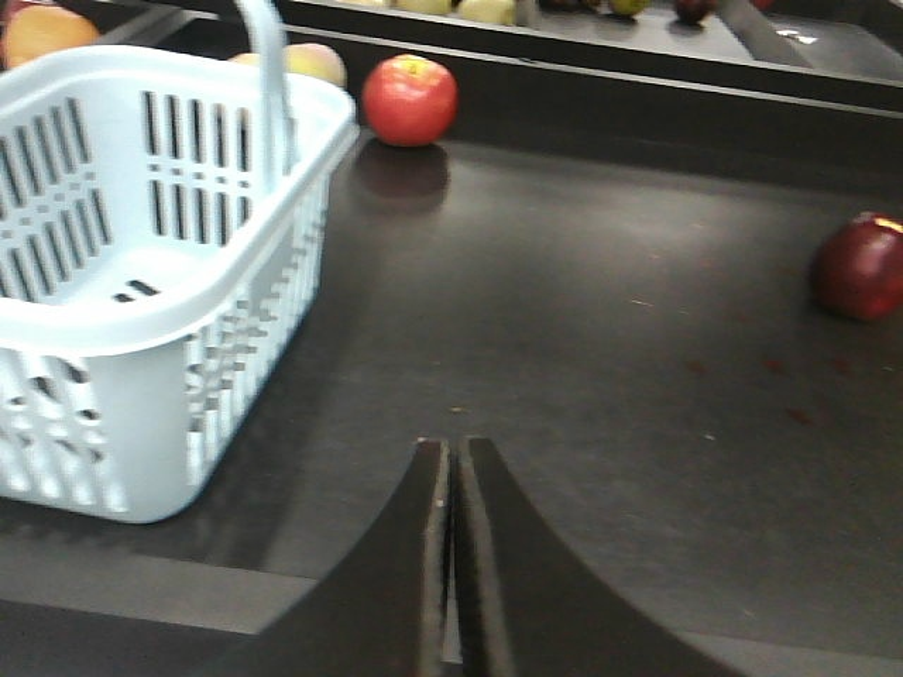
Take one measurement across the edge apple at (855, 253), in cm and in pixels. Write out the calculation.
Actual size ~ 8.2 cm
Opposite edges: (855, 217), (855, 319)
Size in pixels = 319 - 217 = 102 px
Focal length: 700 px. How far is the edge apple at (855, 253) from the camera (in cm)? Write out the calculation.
Depth = focal length * actual size / size in pixels = 700 * 8.2 / 102 = 56.3 cm
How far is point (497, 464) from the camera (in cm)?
10.3
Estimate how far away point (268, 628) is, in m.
0.066
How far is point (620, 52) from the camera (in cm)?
91.6
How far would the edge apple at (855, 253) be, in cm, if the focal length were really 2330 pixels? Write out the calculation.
Depth = focal length * actual size / size in pixels = 2330 * 8.2 / 102 = 187.3 cm
